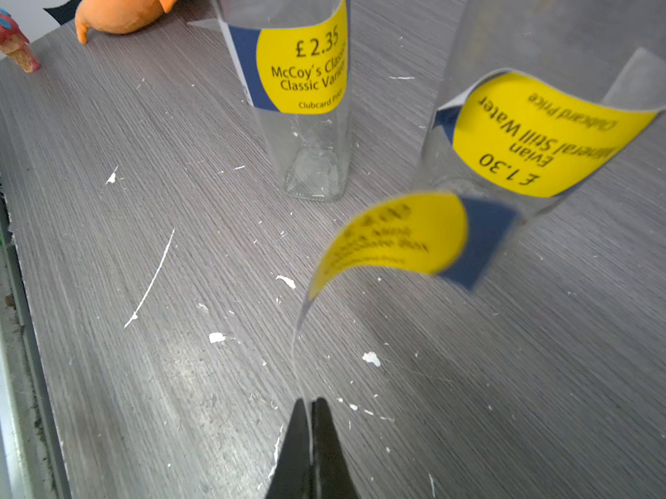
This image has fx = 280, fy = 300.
Work out how far point 145,223 is from the grey tabletop at 124,193.
=> 0.043 m
How far away does point 145,263 sit from the point where this was shot?
=> 0.212 m
Which object, the grey tabletop at 124,193 or point 38,369, has more distance to the camera?
=> The grey tabletop at 124,193
Checking: how far is the Evian bottle at 500,52 from point 437,379?
=> 0.149 m
whether the Evian bottle at 500,52 is farther from the viewer than point 148,262
Write 1 for yes and 0 for no.
=> 0
depth from camera for point 145,223
=> 0.227 m
